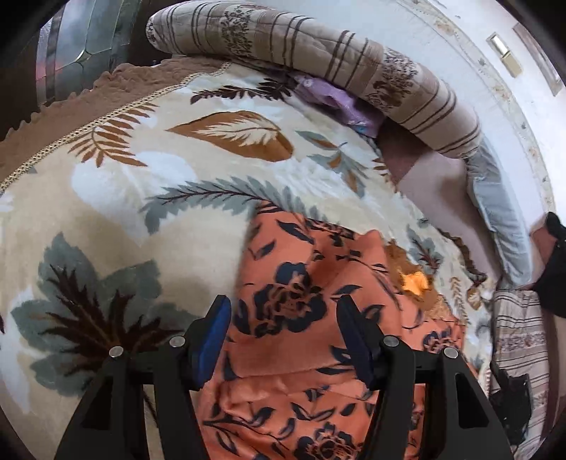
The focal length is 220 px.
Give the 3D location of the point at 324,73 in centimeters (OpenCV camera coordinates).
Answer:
(7.4, -29.8, 28.9)

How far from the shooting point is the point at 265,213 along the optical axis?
205 millimetres

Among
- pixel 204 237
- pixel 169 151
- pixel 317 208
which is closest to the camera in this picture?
pixel 204 237

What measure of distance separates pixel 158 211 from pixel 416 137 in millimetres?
541

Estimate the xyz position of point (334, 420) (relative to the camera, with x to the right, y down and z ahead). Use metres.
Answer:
(0.047, 0.159, 0.143)

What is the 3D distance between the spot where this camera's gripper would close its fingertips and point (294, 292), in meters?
0.031

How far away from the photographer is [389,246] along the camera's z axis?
0.289 m

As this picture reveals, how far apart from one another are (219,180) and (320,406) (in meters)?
0.238

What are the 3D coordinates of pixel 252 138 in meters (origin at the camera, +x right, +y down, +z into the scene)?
(-0.040, -0.141, 0.265)

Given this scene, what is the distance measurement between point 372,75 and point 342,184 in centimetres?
20.1

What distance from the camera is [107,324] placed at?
0.104 meters

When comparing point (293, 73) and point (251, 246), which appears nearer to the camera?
point (251, 246)

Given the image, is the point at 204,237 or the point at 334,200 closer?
the point at 204,237

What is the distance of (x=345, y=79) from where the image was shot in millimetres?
285

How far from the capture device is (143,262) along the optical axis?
14.2 centimetres

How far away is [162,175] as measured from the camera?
187 mm

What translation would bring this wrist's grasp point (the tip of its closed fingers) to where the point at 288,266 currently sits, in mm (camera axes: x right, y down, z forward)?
(5, -16, 43)

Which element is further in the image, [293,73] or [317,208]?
[293,73]

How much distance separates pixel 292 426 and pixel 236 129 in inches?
13.10

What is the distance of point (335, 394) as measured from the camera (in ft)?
0.516

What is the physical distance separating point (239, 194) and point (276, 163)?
80 mm

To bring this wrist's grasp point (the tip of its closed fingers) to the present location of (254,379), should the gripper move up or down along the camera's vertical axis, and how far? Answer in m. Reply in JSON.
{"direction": "down", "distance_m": 0.056}

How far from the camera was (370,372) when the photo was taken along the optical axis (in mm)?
65

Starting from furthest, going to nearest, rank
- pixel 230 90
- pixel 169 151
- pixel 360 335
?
pixel 230 90 > pixel 169 151 > pixel 360 335

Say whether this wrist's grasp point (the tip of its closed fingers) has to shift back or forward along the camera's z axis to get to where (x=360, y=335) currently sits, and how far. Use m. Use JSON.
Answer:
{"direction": "back", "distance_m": 0.050}

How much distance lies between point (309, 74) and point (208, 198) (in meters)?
0.314

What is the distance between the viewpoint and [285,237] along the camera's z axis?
0.618 ft
